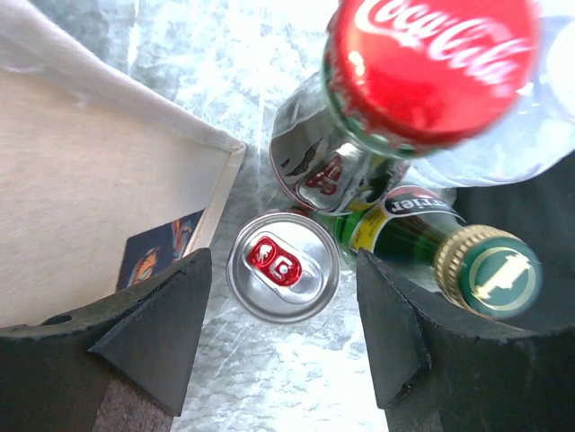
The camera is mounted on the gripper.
Packing a shelf left to right in the order shown in the photo, does the green-capped bottle near column 488, row 272 go in after or before the silver lid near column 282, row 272?
A: before B: after
B: after
First claim: the silver lid is nearer the camera than the green-capped bottle near column 488, row 272. Second claim: the green-capped bottle near column 488, row 272 is nearer the camera than the silver lid. Which is false, the first claim or the second claim?
A: the first claim B: the second claim
A: the first claim
Sweeping a vertical line from the image's left edge toward its right, would it reach the silver lid before the green-capped bottle near column 488, row 272?
A: no B: yes
B: yes
Under the convention that brightness falls off with distance from the lens in a depth image, which object shows up more brightly, the green-capped bottle near column 488, row 272 or the silver lid?
A: the silver lid B: the green-capped bottle
B: the green-capped bottle
